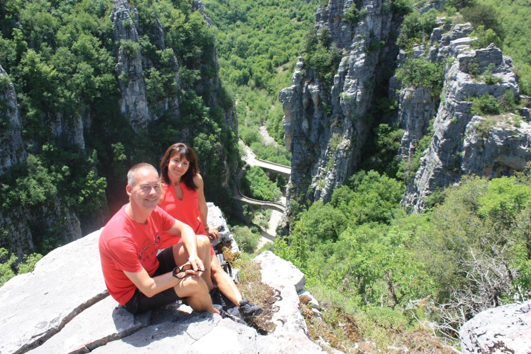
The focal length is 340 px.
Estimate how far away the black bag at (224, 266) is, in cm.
504.5
